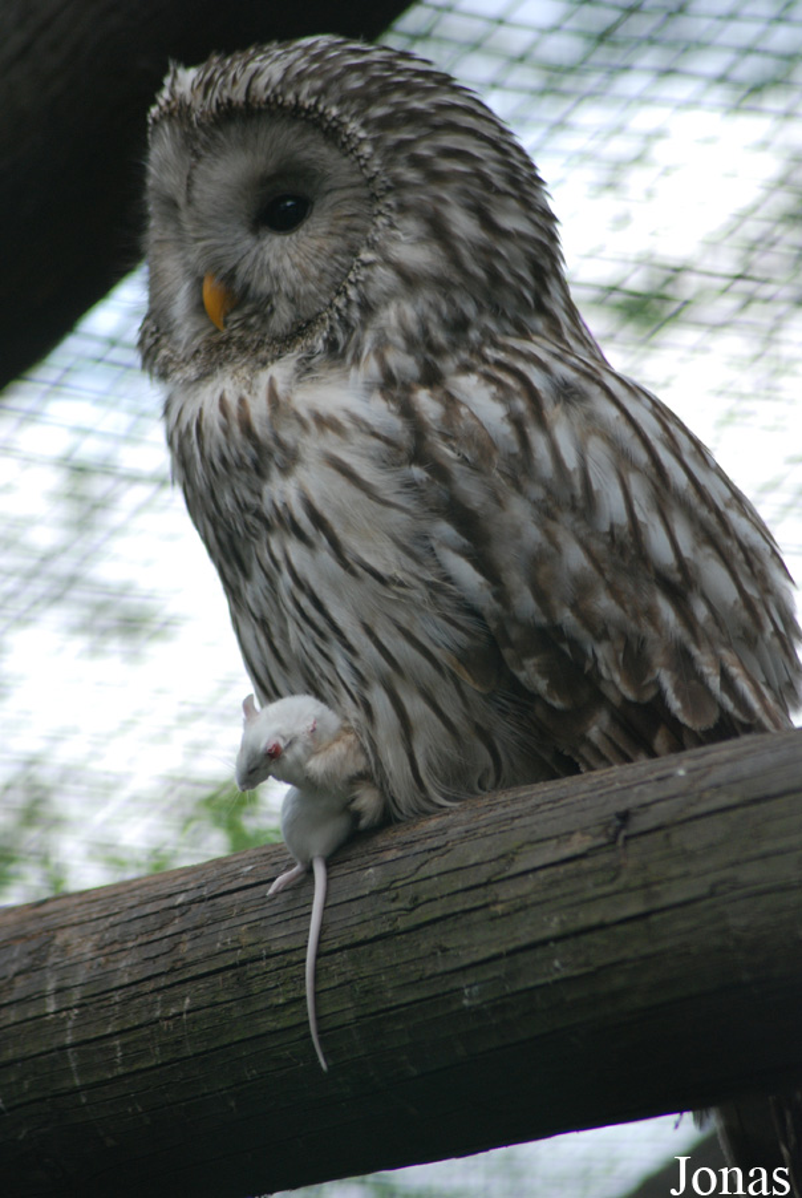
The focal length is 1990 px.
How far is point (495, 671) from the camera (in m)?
0.77
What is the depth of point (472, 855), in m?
0.66
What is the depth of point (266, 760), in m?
0.73
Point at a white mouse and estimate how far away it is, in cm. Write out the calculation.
Pixel: (311, 796)
Opposite edges: (298, 695), (327, 1069)
Span in pixels = sqrt((327 - 298)^2 + (1069 - 695)^2) = 375 px
Real span: about 14.0 cm
Depth = focal length * real span / span in pixels = 1990 * 14.0 / 375 = 74.3 cm
